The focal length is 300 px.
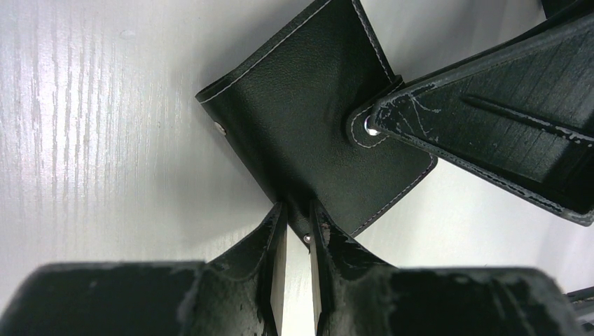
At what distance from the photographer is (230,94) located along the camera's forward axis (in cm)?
11.5

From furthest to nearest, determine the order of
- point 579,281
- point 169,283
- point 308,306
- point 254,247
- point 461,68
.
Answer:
1. point 579,281
2. point 308,306
3. point 461,68
4. point 254,247
5. point 169,283

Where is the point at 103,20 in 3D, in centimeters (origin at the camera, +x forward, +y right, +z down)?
(10.4, -6.9, -5.2)

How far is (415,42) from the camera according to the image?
0.518 feet

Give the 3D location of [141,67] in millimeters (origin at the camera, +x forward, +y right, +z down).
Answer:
(112, -60, -38)

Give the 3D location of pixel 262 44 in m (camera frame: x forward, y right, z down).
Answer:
(0.128, -0.017, -0.053)

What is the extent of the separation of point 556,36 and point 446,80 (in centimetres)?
3.3

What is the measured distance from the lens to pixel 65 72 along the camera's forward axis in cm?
10.4

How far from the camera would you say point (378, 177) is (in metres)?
0.150

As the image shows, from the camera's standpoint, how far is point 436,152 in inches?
4.66

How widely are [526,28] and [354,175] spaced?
15.4 centimetres

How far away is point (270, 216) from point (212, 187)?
0.034 meters

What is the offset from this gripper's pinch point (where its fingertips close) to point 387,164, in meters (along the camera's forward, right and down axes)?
(0.001, 0.045, -0.021)

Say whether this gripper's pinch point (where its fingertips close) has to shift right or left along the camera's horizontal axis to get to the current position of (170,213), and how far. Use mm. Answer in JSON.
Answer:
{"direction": "left", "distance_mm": 55}

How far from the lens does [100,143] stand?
0.373 ft

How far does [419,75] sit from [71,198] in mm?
173

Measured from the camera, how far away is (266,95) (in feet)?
0.394

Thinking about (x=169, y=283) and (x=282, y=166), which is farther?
(x=282, y=166)

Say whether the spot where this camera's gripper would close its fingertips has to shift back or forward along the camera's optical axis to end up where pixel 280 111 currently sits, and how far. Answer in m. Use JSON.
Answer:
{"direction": "back", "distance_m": 0.025}

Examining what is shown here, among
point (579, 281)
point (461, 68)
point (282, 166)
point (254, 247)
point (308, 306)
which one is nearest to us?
point (254, 247)

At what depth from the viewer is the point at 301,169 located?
13.5 centimetres

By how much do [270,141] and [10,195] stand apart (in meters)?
0.095

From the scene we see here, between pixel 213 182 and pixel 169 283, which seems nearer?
pixel 169 283

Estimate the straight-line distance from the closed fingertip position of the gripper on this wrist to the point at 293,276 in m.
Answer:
0.047

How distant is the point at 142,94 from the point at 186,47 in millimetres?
25

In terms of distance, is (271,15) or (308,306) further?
(308,306)

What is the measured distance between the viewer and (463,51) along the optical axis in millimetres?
173
